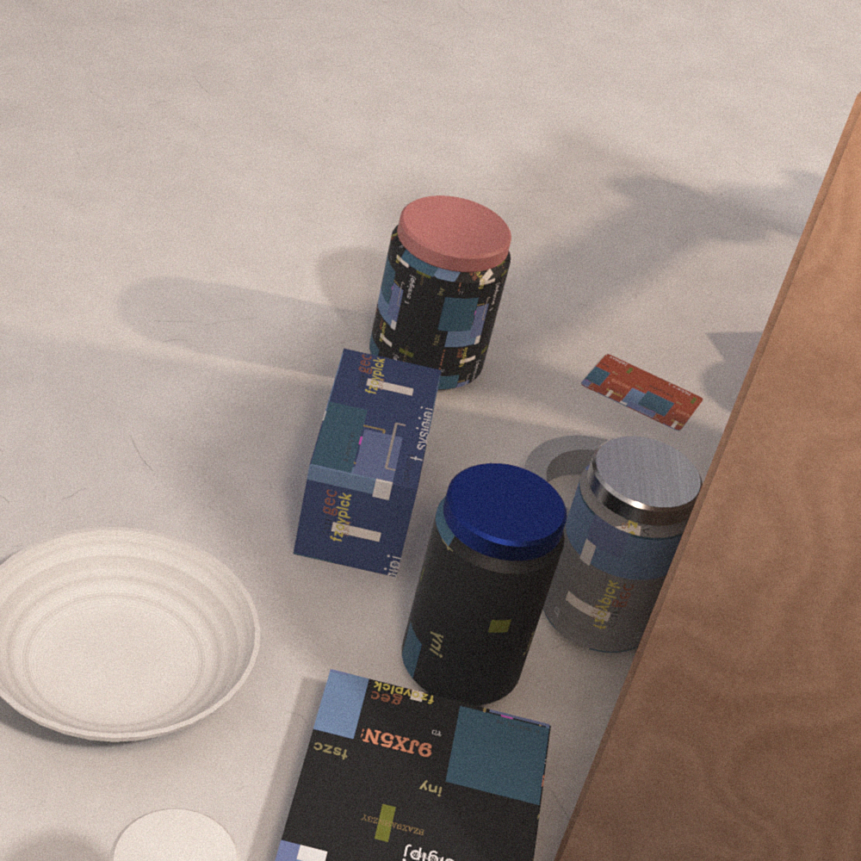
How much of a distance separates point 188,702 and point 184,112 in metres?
0.706

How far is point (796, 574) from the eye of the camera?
1.957 ft

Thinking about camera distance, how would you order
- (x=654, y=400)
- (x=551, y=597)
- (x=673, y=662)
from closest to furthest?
1. (x=673, y=662)
2. (x=551, y=597)
3. (x=654, y=400)

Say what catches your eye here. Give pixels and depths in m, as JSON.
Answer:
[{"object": "jar", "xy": [621, 541], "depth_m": 0.922}]

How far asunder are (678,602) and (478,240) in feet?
1.714

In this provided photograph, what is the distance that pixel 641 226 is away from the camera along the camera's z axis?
55.80 inches

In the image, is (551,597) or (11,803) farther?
(551,597)

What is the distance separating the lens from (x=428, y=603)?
89.5 cm

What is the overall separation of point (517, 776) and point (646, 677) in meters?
0.217

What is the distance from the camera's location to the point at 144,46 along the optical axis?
1508 millimetres

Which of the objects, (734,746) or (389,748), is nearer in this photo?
(734,746)

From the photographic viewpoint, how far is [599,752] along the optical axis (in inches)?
27.64

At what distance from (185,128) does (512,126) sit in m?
0.327

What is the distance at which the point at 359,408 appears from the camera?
39.59 inches

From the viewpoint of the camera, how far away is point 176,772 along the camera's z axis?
852mm

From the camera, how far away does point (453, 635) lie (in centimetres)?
89.0

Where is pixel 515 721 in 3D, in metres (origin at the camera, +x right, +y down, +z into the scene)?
(0.048, 0.166, 0.885)

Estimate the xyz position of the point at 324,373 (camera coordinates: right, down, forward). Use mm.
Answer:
(-79, -43, 1157)
